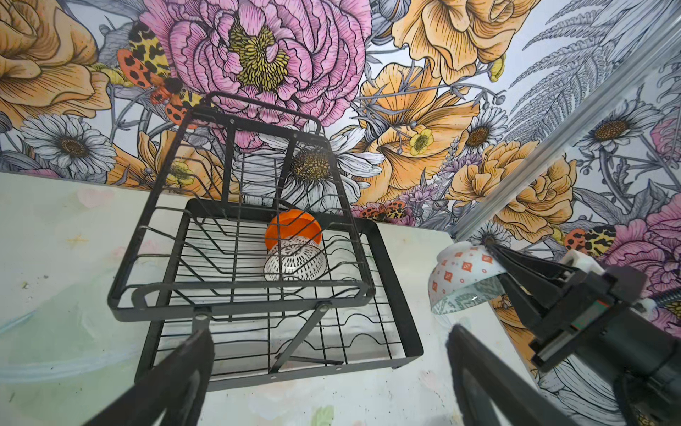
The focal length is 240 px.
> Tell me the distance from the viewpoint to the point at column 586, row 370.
~517 mm.
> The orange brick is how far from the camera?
I don't see an orange brick.
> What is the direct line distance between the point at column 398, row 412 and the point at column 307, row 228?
~331 mm.
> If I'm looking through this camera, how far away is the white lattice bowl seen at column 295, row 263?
~408 mm.
